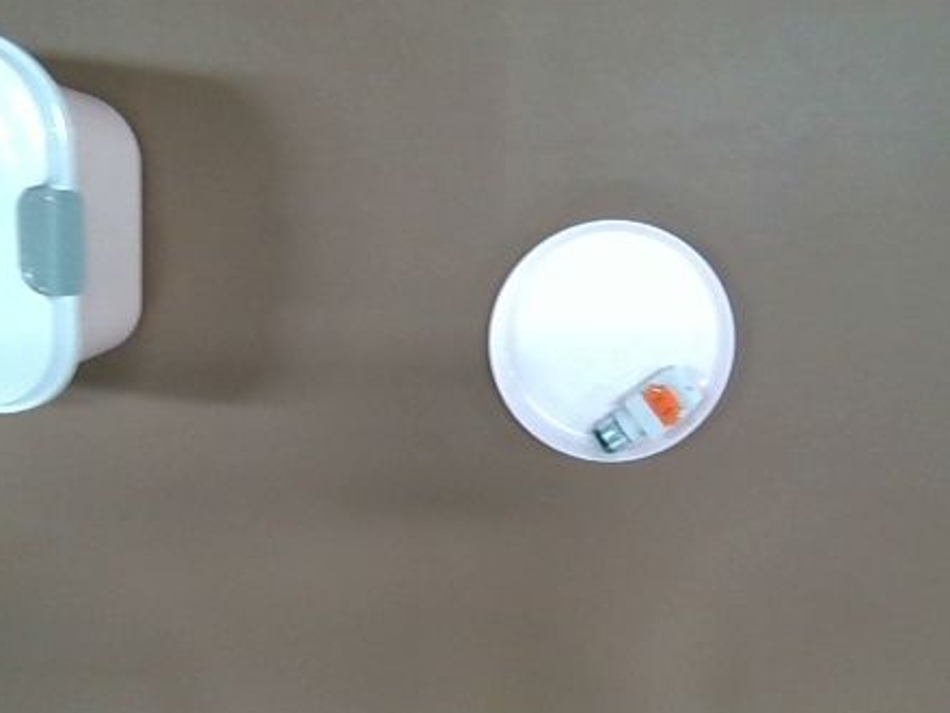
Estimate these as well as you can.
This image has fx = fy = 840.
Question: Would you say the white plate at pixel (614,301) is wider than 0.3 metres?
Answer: No.

